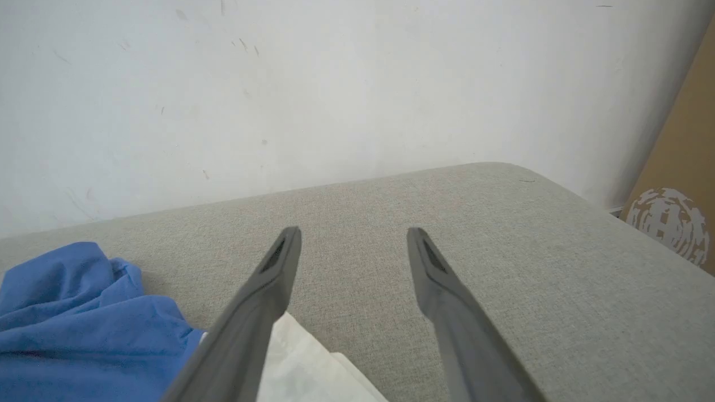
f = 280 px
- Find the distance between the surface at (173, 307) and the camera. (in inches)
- Its depth is about 7.8 inches.
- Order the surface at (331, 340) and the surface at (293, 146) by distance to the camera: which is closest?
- The surface at (331, 340), by the look of it.
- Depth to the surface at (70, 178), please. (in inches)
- I'd estimate 19.5 inches.
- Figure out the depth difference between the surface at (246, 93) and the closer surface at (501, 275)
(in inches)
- Looks like 9.1 inches.
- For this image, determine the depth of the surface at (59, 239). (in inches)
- The camera is 14.1 inches from the surface at (59, 239).
